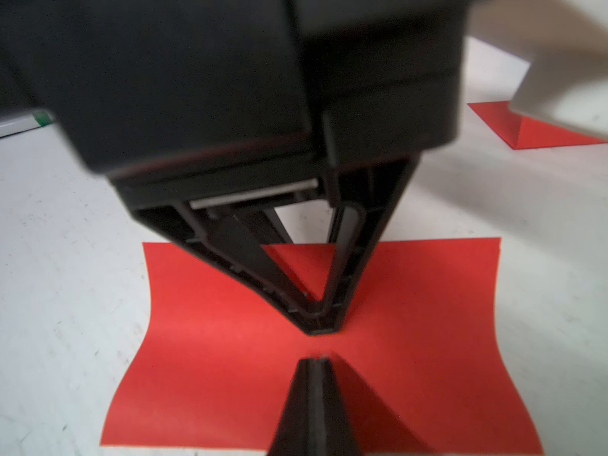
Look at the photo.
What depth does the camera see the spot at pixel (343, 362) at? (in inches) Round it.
4 in.

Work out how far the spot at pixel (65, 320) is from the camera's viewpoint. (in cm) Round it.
It's roughly 12 cm from the lens.

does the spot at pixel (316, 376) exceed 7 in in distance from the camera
No

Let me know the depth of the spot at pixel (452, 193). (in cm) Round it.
Depth: 16 cm.

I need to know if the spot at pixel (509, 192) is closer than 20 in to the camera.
Yes

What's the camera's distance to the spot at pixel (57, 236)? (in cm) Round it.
The camera is 15 cm from the spot at pixel (57, 236).

